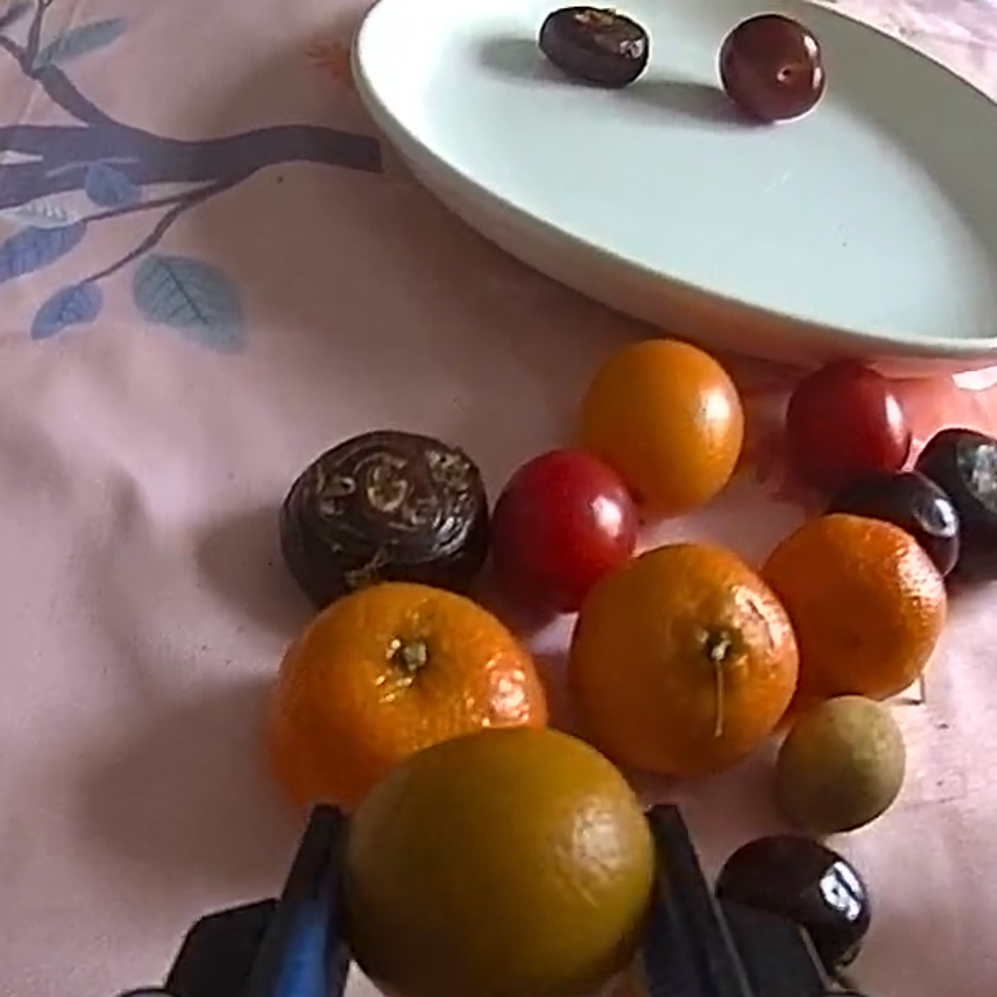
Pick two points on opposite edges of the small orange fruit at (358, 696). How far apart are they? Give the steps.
Actual size ≈ 4.1 cm
Edges: (268, 735), (508, 632)
Size in pixels = sqrt((508 - 268)^2 + (735 - 632)^2) = 261 px
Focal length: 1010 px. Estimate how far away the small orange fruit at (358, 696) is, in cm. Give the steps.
Depth = focal length * actual size / size in pixels = 1010 * 4.1 / 261 = 15.9 cm
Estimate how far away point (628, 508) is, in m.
0.195
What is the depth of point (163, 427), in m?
0.216
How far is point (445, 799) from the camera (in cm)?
10.3
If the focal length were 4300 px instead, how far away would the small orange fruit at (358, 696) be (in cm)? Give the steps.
Depth = focal length * actual size / size in pixels = 4300 * 4.1 / 261 = 67.5 cm
